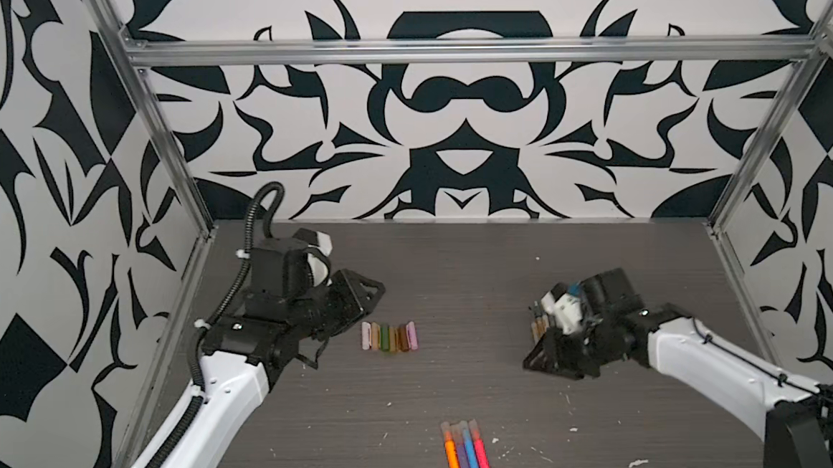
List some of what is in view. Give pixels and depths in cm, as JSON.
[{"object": "aluminium frame crossbar", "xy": [305, 49], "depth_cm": 95.8}]
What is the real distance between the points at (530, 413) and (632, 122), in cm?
61.4
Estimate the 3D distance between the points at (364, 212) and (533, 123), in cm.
43.0
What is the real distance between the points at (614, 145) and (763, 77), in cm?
28.5
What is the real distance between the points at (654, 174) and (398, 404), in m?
0.742
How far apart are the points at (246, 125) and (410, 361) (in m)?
0.571
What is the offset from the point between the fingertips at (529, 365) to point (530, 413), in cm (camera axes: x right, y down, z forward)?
1.1, 9.1, 5.3
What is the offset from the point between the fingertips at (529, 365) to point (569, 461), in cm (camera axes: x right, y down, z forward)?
6.6, 15.8, 0.2
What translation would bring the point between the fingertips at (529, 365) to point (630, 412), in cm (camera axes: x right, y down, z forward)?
18.3, 8.9, 5.0
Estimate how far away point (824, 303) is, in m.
0.947
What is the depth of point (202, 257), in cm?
122.3
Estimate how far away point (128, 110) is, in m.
1.012
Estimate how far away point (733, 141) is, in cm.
111.6
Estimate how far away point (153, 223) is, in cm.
107.3
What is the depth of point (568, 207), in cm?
125.2
